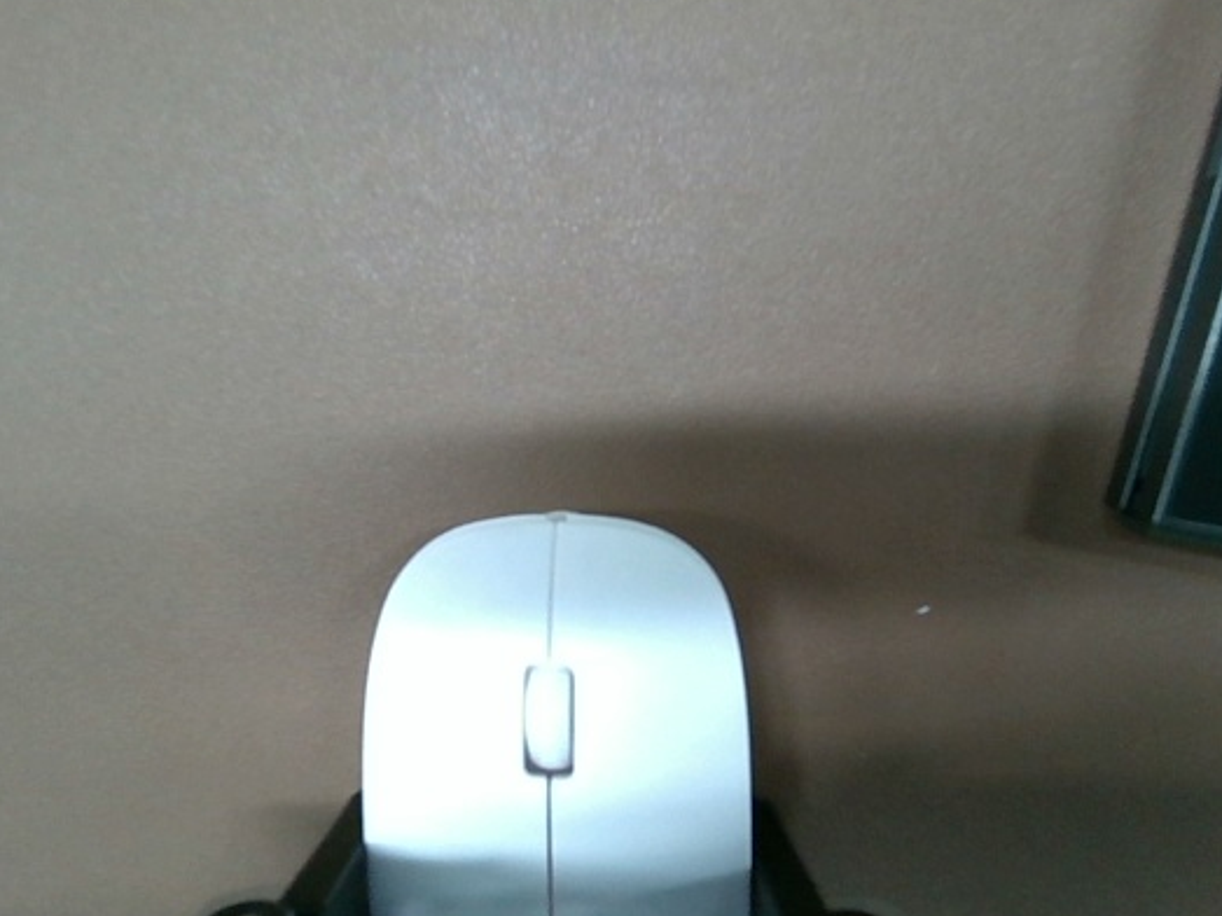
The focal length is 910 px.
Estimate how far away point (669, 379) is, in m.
0.141
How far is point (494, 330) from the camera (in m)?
0.142
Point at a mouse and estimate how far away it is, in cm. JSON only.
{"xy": [557, 751], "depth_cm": 13.2}
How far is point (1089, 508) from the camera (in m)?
0.140
